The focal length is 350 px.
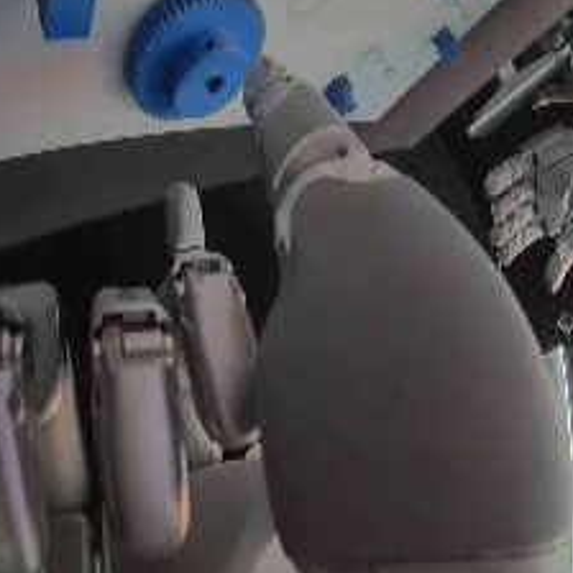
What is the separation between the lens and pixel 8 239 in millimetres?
163

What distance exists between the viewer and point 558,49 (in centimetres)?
109.8

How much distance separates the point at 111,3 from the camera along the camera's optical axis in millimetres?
89

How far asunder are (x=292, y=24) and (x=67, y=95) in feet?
0.366

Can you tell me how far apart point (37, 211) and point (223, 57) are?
0.134 meters

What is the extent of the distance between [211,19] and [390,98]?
0.294 m

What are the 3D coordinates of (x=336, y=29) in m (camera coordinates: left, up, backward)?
(-0.030, 0.121, -0.180)

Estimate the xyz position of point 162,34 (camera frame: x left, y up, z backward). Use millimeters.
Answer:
(42, 69, -100)

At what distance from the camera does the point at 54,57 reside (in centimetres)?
9.2

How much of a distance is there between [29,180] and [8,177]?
0.012 metres

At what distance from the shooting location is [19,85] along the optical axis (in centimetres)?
9.0

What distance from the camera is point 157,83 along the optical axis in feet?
0.381

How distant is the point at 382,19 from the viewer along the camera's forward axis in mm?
195

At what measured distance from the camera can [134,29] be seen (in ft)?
0.344

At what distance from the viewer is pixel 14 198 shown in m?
0.142

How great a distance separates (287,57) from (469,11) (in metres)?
0.204

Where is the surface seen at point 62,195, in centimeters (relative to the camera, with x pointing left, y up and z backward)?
(12.9, 4.0, -17.1)

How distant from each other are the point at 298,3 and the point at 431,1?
131 millimetres
